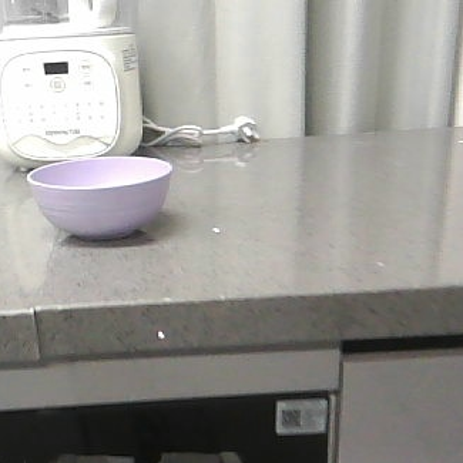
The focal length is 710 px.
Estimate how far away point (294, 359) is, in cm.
54.1
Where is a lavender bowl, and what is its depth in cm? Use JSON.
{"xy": [100, 198], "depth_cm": 60.4}
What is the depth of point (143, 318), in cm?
51.4
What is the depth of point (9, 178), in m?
0.927
